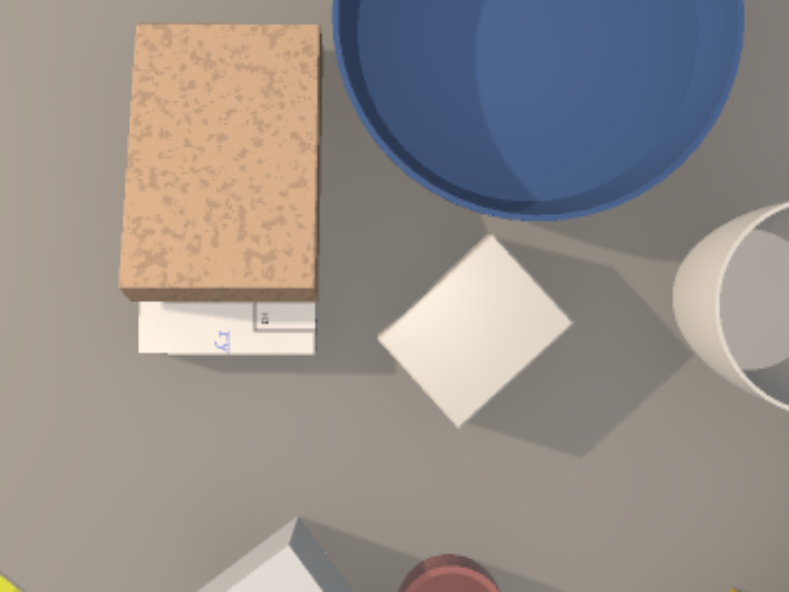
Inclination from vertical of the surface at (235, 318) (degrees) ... 90
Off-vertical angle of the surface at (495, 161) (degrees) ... 90
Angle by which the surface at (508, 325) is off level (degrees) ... 0
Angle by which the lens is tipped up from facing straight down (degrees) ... 2
